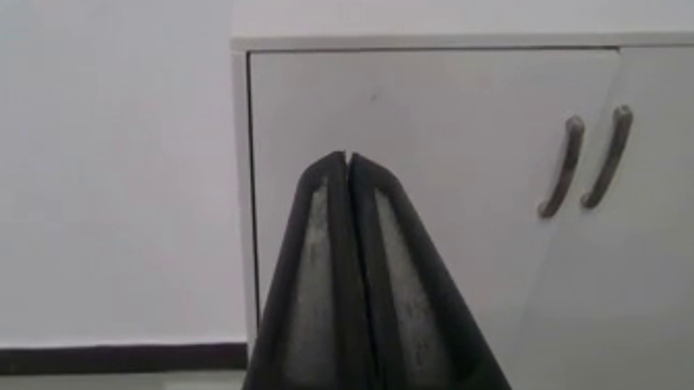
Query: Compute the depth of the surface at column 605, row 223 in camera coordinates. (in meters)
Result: The camera is 0.532 m from the surface at column 605, row 223.
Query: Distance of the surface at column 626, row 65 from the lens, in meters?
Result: It's roughly 0.437 m from the lens.
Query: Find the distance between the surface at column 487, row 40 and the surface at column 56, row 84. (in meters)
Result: The distance is about 0.470 m.
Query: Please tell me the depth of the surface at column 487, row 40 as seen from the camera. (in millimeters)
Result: 410 mm.
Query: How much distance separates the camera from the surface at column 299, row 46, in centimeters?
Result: About 39.1 cm.
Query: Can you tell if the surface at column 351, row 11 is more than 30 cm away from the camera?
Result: Yep
